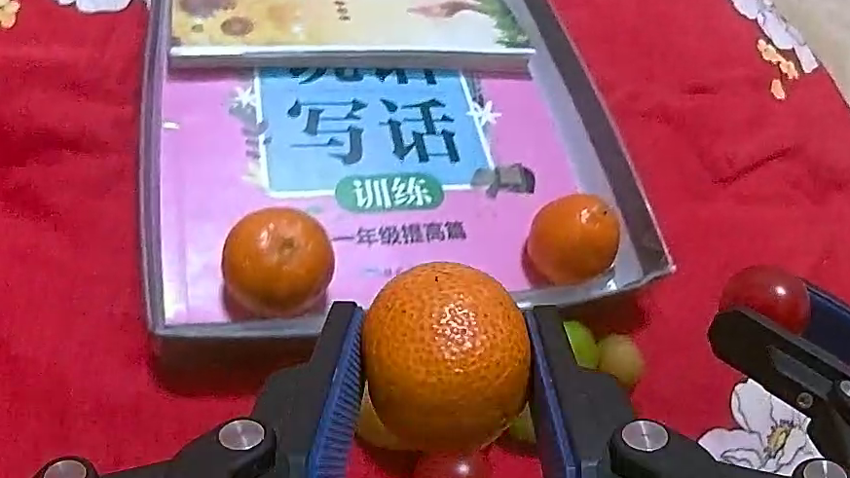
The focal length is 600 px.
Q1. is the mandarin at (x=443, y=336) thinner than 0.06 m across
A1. Yes

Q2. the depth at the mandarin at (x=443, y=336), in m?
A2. Maybe 0.102 m.

